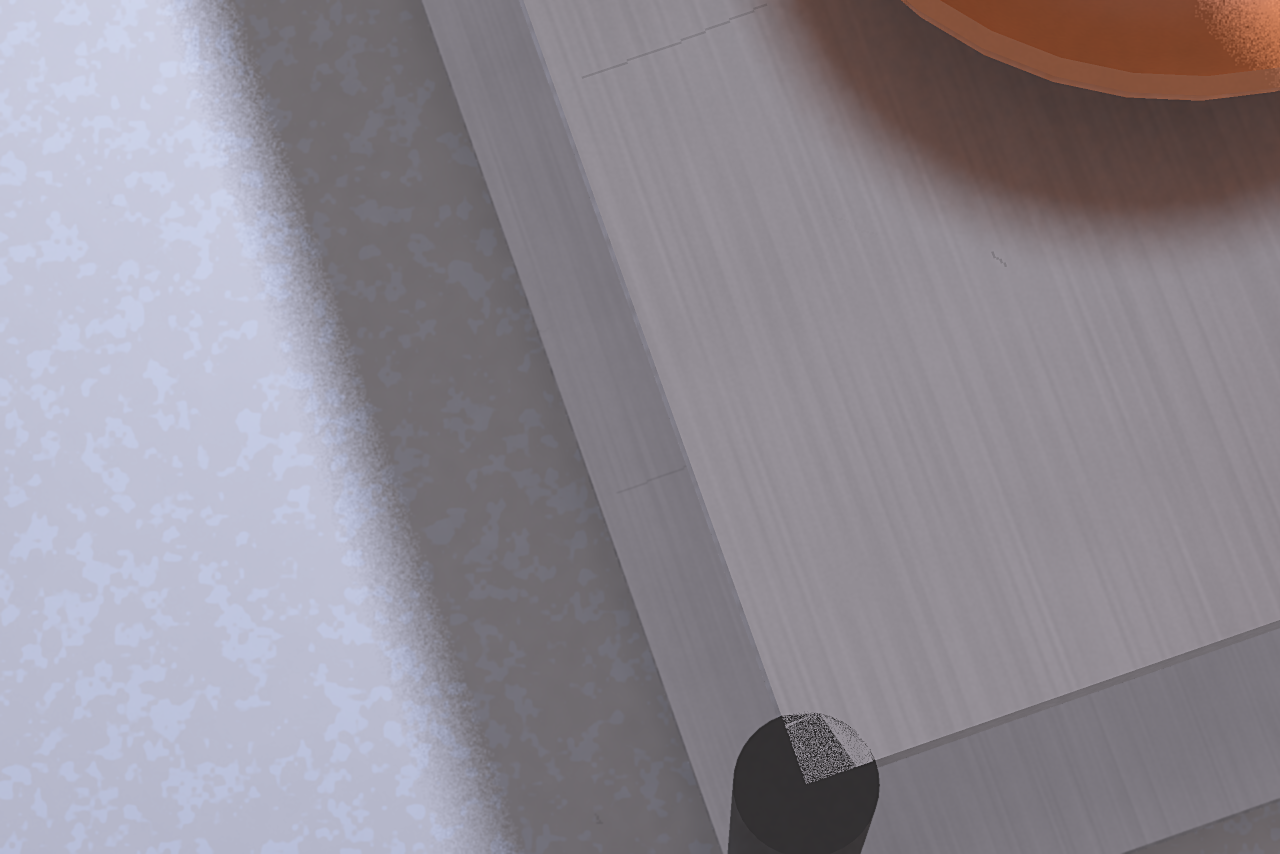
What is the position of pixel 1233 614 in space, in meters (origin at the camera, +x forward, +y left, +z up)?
(0.533, -0.088, -0.028)

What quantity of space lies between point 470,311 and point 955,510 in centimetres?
31.9

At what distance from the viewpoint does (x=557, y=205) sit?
839mm

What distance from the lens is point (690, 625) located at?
2.670 feet

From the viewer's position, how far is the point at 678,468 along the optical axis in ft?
2.700

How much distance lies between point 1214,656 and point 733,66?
0.981 feet

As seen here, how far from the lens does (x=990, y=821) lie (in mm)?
802

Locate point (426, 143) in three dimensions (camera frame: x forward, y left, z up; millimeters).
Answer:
(853, 51, 67)

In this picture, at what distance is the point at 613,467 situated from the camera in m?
0.823

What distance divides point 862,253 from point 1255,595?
3.09 inches

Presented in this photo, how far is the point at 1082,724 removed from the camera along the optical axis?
80.7cm

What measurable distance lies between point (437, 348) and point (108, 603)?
0.316 ft

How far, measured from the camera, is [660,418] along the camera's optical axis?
82.6 centimetres

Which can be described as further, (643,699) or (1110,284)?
(643,699)

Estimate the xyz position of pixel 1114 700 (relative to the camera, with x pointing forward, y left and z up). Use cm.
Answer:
(80.8, -10.7, -6.1)

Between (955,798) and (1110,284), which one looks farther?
(955,798)

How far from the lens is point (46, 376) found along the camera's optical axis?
0.840 m

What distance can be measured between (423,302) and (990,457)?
0.322 meters

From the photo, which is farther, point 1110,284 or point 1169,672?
point 1169,672

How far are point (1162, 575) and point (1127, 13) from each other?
86 mm

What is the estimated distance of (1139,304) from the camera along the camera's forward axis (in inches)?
21.48
